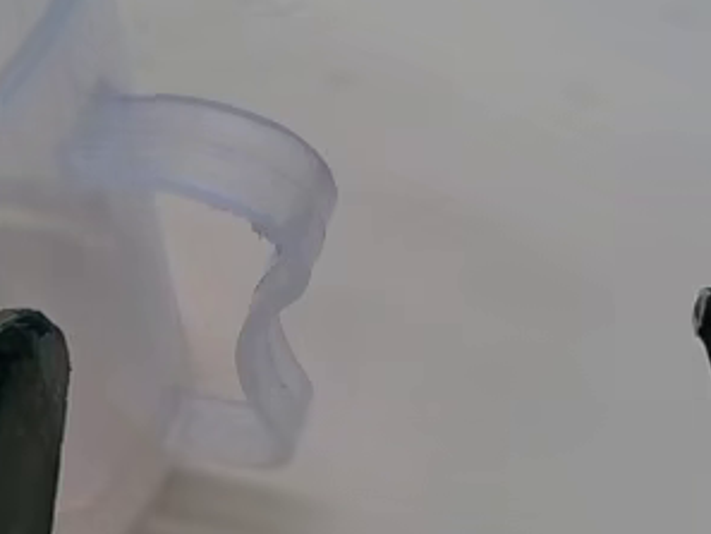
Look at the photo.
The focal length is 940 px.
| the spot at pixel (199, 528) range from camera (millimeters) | 162 |
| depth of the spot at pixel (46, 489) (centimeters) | 8.5 |
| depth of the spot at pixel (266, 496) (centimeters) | 16.6 |
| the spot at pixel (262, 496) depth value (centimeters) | 16.6 |
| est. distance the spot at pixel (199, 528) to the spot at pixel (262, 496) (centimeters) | 1.2 |
